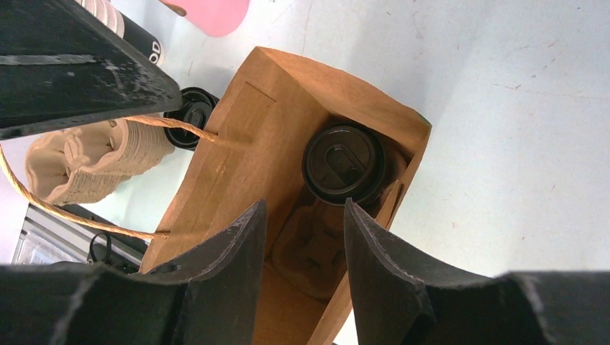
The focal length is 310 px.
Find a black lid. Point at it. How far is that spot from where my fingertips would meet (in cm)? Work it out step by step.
Where the fingertips would meet: at (304, 207), depth ≈ 14.9 cm
Black lid: at (344, 157), depth ≈ 30.0 cm
Forward = object depth - fingertip depth = 30.0 - 14.9 = 15.1 cm
Right of the fingertips ≈ 3.7 cm
Down from the fingertips ≈ -3.1 cm
Distance = √(forward² + right² + down²) = √(15.1² + 3.7² + (-3.1)²) = 15.9 cm
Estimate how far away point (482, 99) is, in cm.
38.7
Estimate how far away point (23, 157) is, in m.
0.617
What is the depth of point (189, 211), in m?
0.210
